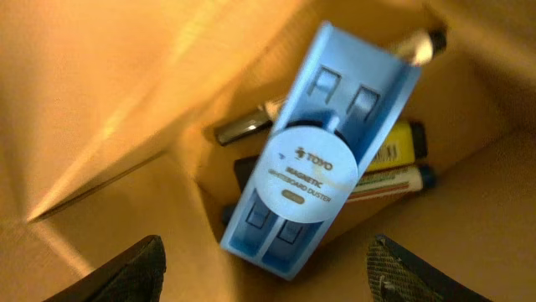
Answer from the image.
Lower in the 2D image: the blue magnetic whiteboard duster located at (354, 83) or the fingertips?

the fingertips

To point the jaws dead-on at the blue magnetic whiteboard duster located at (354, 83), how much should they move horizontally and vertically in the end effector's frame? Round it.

4 centimetres right, 4 centimetres up

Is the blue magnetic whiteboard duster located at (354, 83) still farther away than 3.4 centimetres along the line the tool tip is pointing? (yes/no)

yes

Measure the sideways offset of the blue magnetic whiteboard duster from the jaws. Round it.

4 centimetres right

